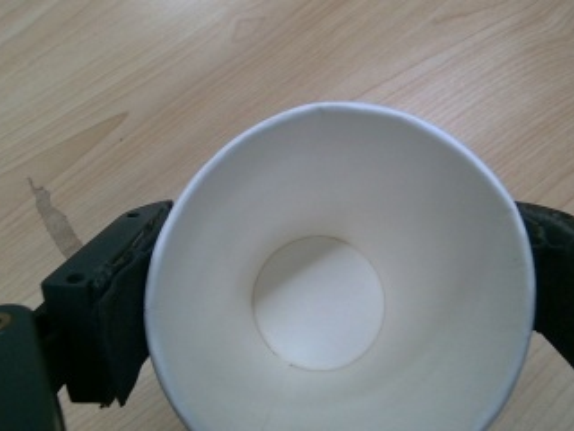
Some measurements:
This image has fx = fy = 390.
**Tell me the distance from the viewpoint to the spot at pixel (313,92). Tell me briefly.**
186 millimeters, roughly.

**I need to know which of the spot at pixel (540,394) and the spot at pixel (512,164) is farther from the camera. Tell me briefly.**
The spot at pixel (512,164), it's more distant.

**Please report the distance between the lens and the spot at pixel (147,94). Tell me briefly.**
The spot at pixel (147,94) sits about 188 millimeters away.

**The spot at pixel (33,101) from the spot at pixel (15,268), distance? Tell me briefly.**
80 millimeters or so.

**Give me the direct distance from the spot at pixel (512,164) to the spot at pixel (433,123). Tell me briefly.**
That's roughly 40 millimeters.

